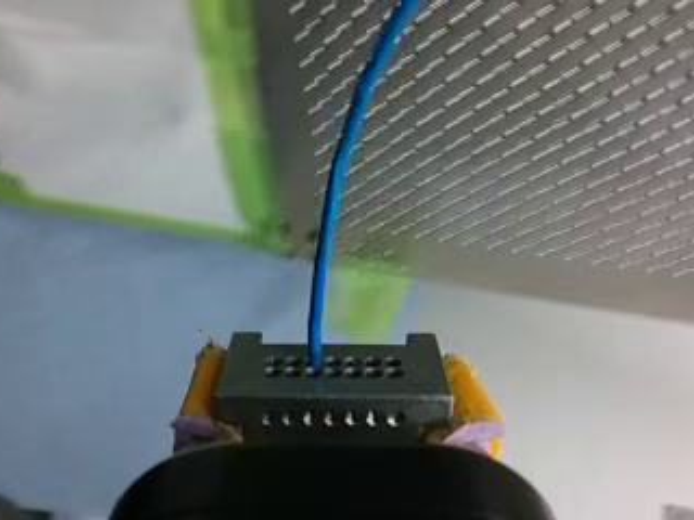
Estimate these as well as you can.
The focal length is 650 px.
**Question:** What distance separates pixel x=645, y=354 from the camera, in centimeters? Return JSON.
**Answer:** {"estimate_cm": 79.6}

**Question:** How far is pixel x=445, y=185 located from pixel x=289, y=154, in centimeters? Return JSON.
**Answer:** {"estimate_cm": 12.6}

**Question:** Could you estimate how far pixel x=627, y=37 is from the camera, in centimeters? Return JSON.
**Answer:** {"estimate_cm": 38.2}

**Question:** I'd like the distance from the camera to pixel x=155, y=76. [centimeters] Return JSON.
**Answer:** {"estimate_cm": 49.9}

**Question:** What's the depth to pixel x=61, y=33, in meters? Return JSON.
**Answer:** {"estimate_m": 0.500}

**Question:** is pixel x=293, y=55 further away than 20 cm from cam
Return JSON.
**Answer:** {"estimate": true}

